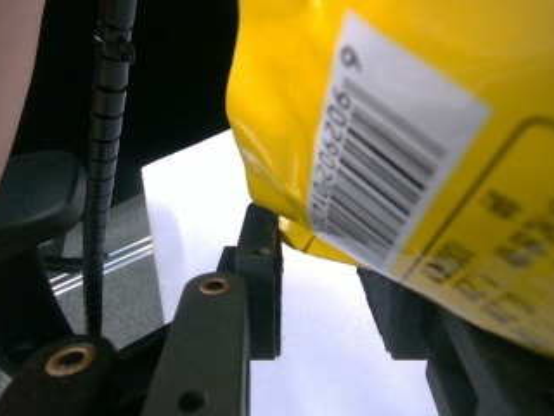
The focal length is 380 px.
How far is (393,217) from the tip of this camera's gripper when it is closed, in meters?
0.055

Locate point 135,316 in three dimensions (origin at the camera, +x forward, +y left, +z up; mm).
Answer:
(1105, 407, -314)

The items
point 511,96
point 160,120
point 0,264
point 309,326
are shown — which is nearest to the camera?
point 511,96

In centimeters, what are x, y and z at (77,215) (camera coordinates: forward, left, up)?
(24.2, 12.6, -0.5)

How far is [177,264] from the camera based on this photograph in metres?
0.290

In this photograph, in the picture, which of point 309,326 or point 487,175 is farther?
point 309,326

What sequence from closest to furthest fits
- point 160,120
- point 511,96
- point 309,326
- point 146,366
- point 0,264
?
point 511,96, point 146,366, point 309,326, point 0,264, point 160,120

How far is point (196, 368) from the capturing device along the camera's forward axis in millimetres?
55

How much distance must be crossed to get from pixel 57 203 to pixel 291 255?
15.2 cm

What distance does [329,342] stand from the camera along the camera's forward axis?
0.218 meters

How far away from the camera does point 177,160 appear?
37.7cm

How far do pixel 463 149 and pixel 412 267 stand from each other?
24mm

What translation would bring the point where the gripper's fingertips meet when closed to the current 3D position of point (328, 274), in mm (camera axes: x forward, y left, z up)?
(137, -21, -38)

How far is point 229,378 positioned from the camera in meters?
0.053

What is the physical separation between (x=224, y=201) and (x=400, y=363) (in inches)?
7.37

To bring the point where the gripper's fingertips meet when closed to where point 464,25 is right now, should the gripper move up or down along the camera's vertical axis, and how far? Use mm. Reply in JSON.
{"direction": "up", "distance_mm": 29}

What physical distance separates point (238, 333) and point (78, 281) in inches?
52.12

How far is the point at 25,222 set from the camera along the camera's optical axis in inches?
8.74

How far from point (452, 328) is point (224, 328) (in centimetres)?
4.0

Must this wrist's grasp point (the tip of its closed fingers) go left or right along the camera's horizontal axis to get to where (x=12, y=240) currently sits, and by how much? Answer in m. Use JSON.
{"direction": "left", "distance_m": 0.166}

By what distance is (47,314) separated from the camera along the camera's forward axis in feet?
1.021

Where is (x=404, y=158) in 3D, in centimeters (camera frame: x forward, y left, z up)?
(4.9, -1.7, 0.7)

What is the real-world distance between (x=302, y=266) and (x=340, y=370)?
7.4cm

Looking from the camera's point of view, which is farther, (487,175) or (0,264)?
(0,264)

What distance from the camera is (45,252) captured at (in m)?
1.304

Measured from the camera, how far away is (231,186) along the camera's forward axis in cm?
33.2
